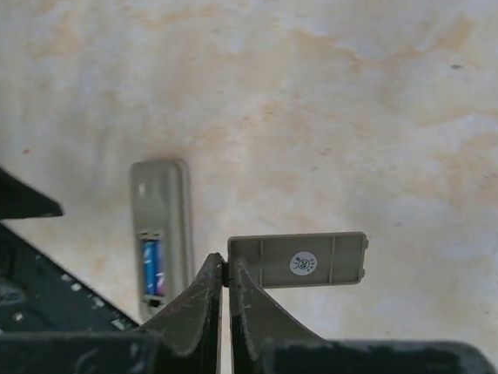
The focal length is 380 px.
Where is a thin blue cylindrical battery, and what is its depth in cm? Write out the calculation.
Location: (149, 244)
Opposite edges: (149, 240), (151, 294)
Span in the image = sqrt((151 - 149)^2 + (294 - 240)^2) = 54 px
Real span: about 4.3 cm
Depth = focal length * real span / span in the image = 380 * 4.3 / 54 = 30.3 cm
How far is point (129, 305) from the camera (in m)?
0.338
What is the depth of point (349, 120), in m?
0.231
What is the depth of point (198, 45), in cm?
27.7
